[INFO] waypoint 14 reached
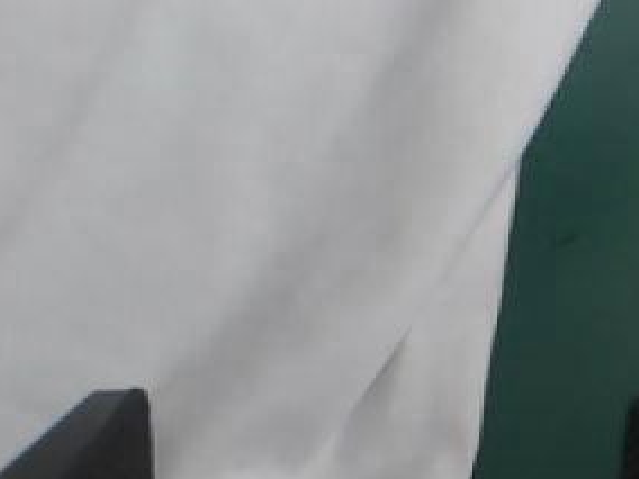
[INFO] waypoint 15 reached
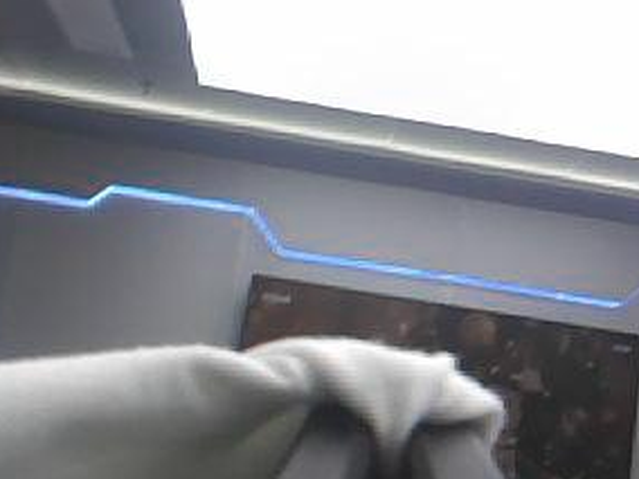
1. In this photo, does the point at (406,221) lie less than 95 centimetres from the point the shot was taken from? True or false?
False.
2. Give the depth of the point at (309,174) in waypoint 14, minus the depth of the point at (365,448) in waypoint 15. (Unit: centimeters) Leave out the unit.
11.7
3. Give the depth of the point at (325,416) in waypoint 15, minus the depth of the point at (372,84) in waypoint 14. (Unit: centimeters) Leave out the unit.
-10.4
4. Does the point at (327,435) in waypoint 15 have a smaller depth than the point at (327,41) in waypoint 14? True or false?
True.
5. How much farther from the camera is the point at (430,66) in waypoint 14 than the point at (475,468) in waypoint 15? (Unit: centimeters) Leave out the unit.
11.2
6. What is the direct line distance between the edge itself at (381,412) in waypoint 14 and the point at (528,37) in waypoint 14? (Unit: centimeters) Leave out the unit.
8.3
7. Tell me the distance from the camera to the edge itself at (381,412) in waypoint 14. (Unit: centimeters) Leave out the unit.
23.3
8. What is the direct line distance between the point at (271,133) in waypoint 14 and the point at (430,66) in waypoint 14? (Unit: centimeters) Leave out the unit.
3.5
